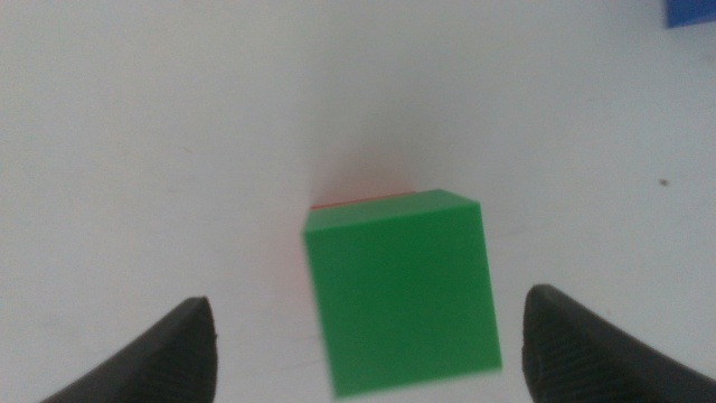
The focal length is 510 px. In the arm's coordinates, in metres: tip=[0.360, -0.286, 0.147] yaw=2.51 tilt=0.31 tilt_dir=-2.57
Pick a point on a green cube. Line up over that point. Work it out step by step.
Green cube: pixel (396, 246)
Going straight down, the gripper lands at: (369, 322)
Error right in the picture ≈ 0.007 m
Error up in the picture ≈ 0.019 m
Picture right, in the arm's axes = (cos(yaw), sin(yaw)) = (cos(2.51), sin(2.51)) = (-0.807, 0.590)
Picture up, in the arm's axes = (-sin(yaw), cos(yaw)) = (-0.590, -0.807)
Move = error right × picture right + error up × picture up = 0.007 × (-0.807, 0.590) + 0.019 × (-0.590, -0.807) = (-0.017, -0.011) m
Goal = tip + move = (0.360, -0.286) + (-0.017, -0.011) = (0.343, -0.297) m
Distance to move = √((-0.017)² + (-0.011)²) = 0.02025 m
Lined up already (within 0.02 m)? 0.02025 ≥ 0.02, so no
